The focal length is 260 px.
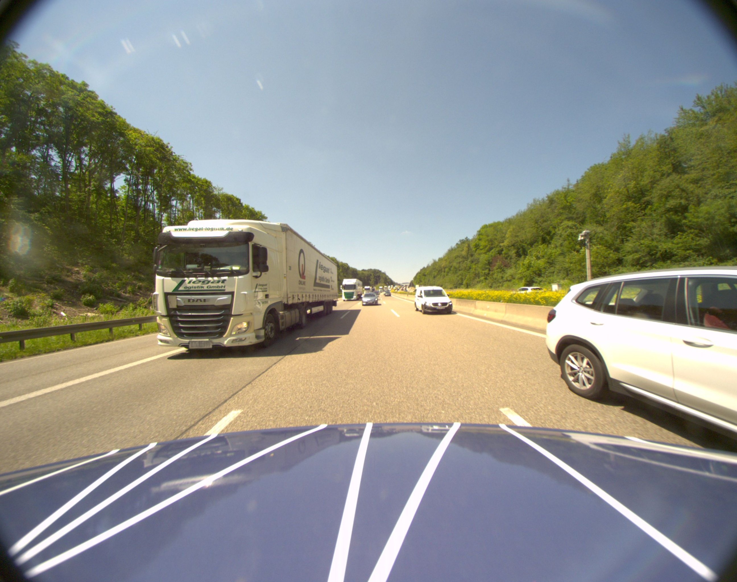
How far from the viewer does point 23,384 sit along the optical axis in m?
5.30

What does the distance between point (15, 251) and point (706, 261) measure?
6462 centimetres

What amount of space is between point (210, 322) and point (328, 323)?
7.87m

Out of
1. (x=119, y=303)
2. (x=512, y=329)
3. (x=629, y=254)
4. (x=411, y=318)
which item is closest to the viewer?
(x=512, y=329)

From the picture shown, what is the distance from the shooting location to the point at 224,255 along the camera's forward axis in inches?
259

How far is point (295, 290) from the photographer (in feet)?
33.3

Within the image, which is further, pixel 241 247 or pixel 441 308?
pixel 441 308

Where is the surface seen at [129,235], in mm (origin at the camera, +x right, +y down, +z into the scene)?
(-42369, -10257, 45659)

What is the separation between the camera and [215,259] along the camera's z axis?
8192 mm

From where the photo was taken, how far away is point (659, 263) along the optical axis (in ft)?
102

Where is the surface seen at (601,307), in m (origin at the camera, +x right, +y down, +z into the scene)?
(3.30, 0.19, 3.68)

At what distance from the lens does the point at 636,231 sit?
111ft

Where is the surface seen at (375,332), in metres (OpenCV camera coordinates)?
(0.21, 1.54, 10.29)

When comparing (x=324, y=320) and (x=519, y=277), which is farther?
(x=519, y=277)

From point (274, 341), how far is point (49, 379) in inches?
187

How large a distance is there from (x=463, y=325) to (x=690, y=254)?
1407 inches

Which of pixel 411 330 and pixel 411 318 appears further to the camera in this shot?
pixel 411 318

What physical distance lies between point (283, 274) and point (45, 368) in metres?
6.29

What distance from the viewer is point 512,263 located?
237 ft

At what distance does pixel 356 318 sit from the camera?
1610 centimetres

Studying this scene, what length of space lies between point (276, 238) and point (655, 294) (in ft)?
28.1

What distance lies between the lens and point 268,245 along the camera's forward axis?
7.80 m

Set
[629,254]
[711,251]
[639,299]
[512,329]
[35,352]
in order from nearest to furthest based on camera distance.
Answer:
[639,299], [512,329], [35,352], [711,251], [629,254]
